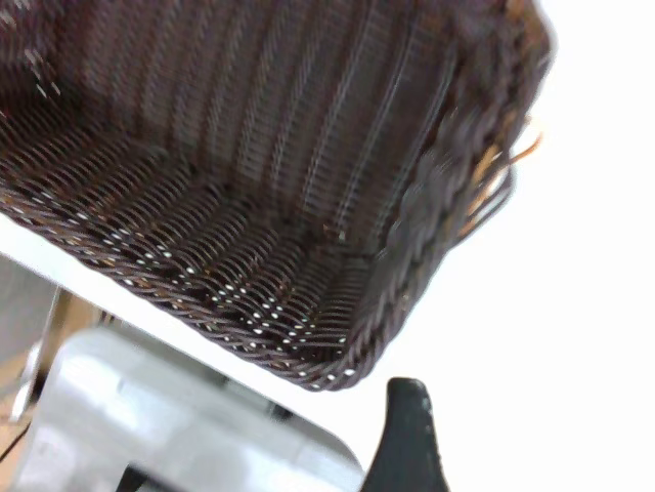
Give the depth of the brown basket located at x=524, y=152 relative to the camera. Tell me briefly.

0.390 m or so.

If you stretched a string from the surface at x=110, y=37 straight to the brown basket located at x=524, y=152, how long would it be? Answer in a sentence.

That's roughly 0.280 m.

Is the camera more than 0.18 m away from the surface at x=390, y=114? (Y/N)

Y

What's the distance to the surface at x=398, y=58 from the camera position? Tell me briefly.

About 0.371 m.

Work out how far the surface at x=390, y=114 is from the surface at x=636, y=206. Tell me briefly.

Close to 0.163 m.

Using depth, how far is the surface at x=626, y=63 from the surface at x=305, y=202? Tell me briefly.

Best guess: 0.210 m.

